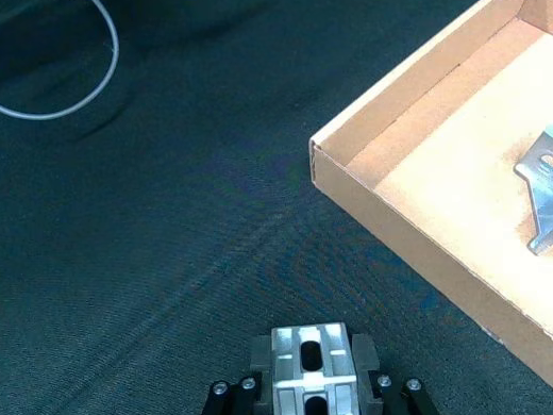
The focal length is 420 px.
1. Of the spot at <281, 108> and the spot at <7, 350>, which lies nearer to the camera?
The spot at <7, 350>.
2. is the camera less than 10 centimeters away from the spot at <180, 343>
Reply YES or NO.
NO.
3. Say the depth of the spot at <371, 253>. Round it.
22 centimeters.
